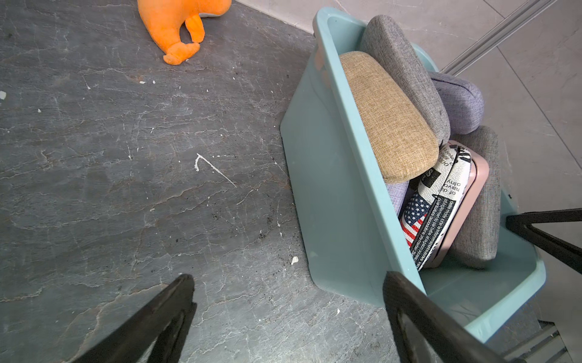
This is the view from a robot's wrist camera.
What offset, measured in the gripper's frame, separates the fingertips from the orange toy? Answer in cm.
18.8 cm to the left / 14.9 cm up / 30.9 cm forward
